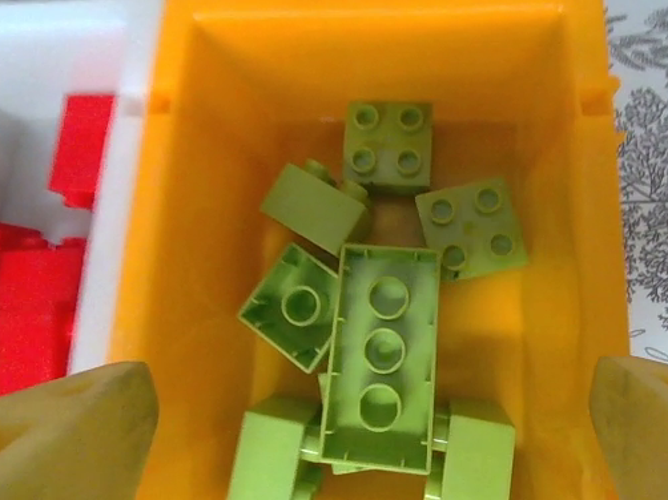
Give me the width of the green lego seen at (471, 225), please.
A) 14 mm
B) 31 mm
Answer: B)
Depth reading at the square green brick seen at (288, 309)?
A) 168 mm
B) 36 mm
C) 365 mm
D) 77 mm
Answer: A)
